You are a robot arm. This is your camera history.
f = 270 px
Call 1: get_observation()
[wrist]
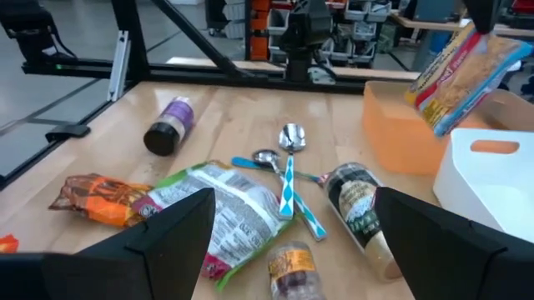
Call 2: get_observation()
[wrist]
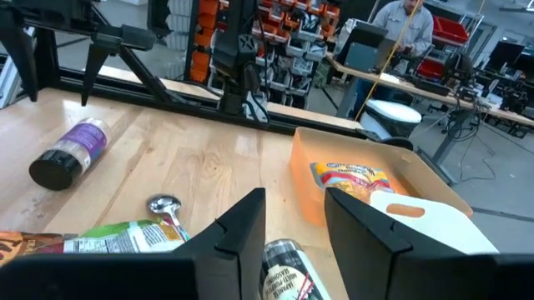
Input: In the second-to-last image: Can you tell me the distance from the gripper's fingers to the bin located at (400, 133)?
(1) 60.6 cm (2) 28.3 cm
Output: (2) 28.3 cm
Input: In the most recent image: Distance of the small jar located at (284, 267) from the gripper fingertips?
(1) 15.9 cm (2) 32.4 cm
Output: (1) 15.9 cm
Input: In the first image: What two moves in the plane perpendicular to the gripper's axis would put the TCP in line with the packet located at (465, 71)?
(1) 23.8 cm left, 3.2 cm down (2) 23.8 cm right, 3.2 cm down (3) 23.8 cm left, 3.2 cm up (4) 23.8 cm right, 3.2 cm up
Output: (4) 23.8 cm right, 3.2 cm up
